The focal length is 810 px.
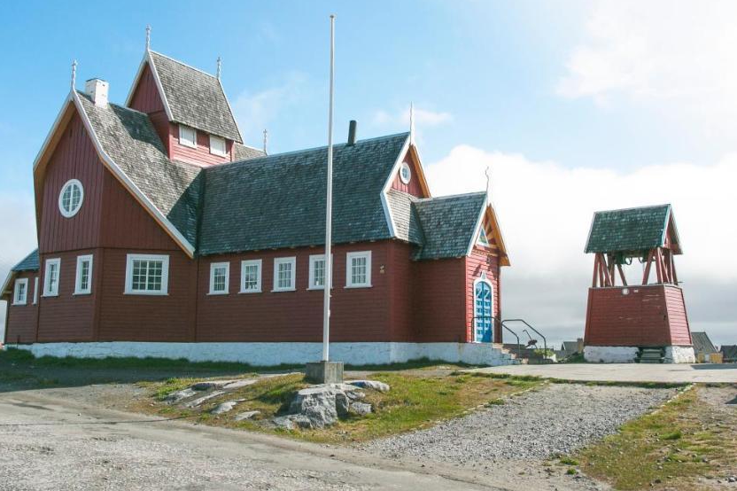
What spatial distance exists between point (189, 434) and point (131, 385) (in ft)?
27.5

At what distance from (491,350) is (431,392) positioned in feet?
29.0

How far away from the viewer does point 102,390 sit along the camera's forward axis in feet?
72.3

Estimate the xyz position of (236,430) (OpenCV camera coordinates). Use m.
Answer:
(-2.63, 3.69, 16.38)

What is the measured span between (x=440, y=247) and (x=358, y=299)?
137 inches

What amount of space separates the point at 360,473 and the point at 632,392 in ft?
29.5

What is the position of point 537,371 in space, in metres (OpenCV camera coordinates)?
(4.93, 3.68, 23.49)

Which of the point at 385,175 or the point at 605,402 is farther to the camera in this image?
the point at 385,175

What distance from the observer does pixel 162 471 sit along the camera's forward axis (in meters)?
11.0

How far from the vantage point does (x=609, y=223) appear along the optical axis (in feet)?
102

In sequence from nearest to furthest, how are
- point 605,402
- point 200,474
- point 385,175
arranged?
point 200,474 → point 605,402 → point 385,175

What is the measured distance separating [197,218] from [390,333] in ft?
33.2

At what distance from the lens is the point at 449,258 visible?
2857 centimetres

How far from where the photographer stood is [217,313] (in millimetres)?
30921

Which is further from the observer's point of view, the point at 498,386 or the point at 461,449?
the point at 498,386

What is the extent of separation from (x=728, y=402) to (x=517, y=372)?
7124 mm

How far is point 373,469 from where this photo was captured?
1239 cm

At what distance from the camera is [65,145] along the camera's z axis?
32.1 metres

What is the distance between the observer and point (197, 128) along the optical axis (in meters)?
35.4

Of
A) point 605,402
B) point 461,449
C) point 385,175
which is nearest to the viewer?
point 461,449

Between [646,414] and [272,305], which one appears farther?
[272,305]

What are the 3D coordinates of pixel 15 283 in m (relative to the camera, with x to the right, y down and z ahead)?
(-16.49, 1.75, 38.32)

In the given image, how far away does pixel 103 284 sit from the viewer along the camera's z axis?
29976 millimetres
